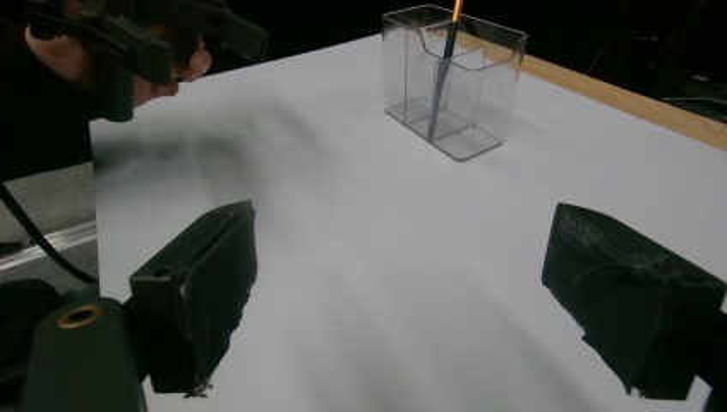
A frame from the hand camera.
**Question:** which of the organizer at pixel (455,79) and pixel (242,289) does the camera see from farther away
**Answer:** The organizer at pixel (455,79) lies farther out.

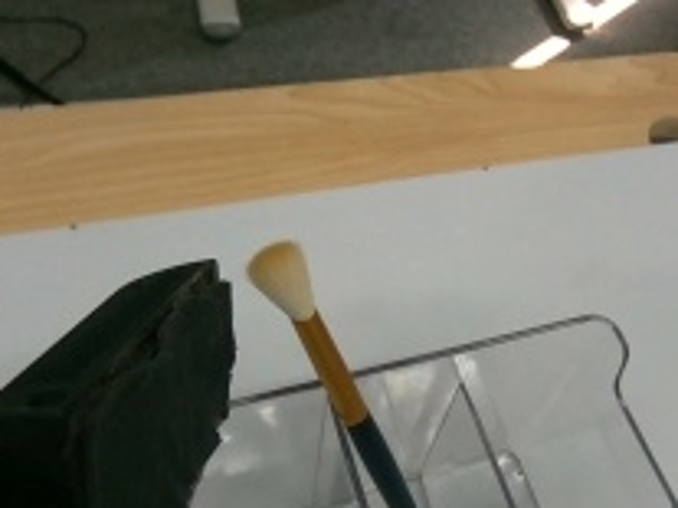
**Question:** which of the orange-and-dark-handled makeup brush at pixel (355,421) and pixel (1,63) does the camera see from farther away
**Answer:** Pixel (1,63) lies farther out.

